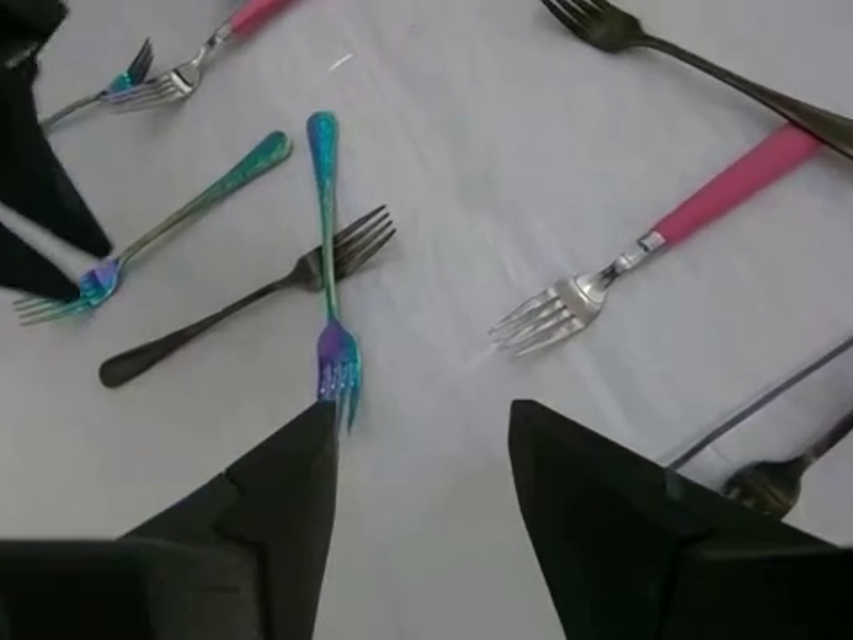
Right or left: which way to slide the gripper toward the pink-handled fork at pixel (560, 312)? Answer in a sentence.
Answer: To reach the pink-handled fork at pixel (560, 312), the hand has to go right.
How do I reposition the tool tip sideways and up or down so it's aimed at the teal fork at pixel (271, 157), in m? Answer in a sentence.
Answer: For a straight-on approach to the teal fork at pixel (271, 157), shift the end effector 0.072 metres left and 0.027 metres up.
How far ahead of the fingertips is the teal fork at pixel (271, 157), measured along the gripper's pointing direction, in m? Answer in a sentence.
Answer: Along where the gripper points, the separation between its tips and the teal fork at pixel (271, 157) is 0.282 metres.
